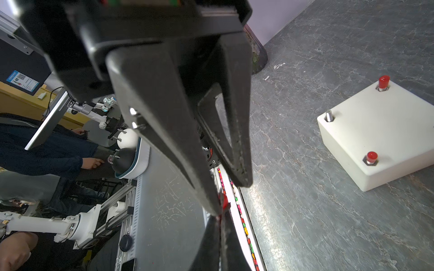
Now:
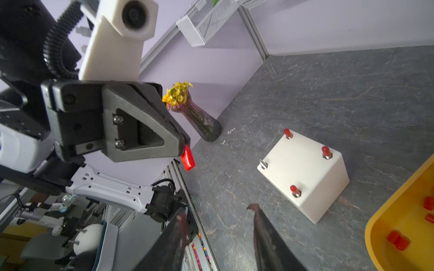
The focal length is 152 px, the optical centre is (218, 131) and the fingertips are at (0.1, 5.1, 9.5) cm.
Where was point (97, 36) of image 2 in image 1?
out of view
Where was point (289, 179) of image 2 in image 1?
[364, 142]
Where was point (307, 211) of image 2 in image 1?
[370, 180]
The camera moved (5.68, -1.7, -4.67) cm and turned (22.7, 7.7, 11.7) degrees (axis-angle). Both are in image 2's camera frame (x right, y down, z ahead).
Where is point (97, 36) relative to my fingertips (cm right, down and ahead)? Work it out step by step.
Match in image 1: out of view, so can't triangulate
Estimated depth ≈ 10.3 cm
Right of the camera ≈ -8.2 cm
Down from the camera ≈ -6.0 cm
Offset = (right, down, depth) - fingertips = (-8.2, -6.0, 10.3) - (0.1, 5.1, 9.5) = (-8.3, -11.1, 0.8) cm
Between the fingers? no
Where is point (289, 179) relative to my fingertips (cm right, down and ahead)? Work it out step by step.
Match in image 1: (364, 142)
Lens distortion: small
Corrected for the turn = (364, 142) rotated by (-22.7, -7.7, -11.7) degrees = (342, 174)
Parallax in x = 342 - 289 = 53 px
Pixels from centre = 342 - 218 = 124 px
Depth = (focal length × move right - pixels from centre × move ahead) / parallax = (152 × 5.68 - 124 × (-4.67)) / 53 = (863.36 - (-579.08)) / 53 = 1442.44 / 53 = 27.2 cm
Right of the camera ≈ 12.7 cm
Down from the camera ≈ 8.0 cm
Offset = (right, down, depth) - fingertips = (12.7, 8.0, 27.2) - (0.1, 5.1, 9.5) = (12.6, 2.9, 17.7) cm
Between the fingers? no
